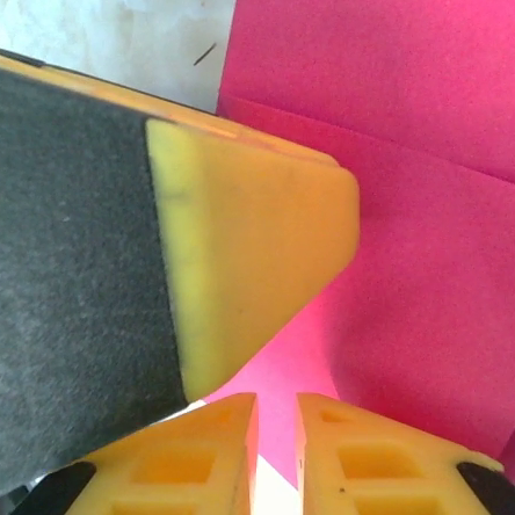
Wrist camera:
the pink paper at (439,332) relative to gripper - right by 0.03 m / up by 0.02 m / back by 0.00 m
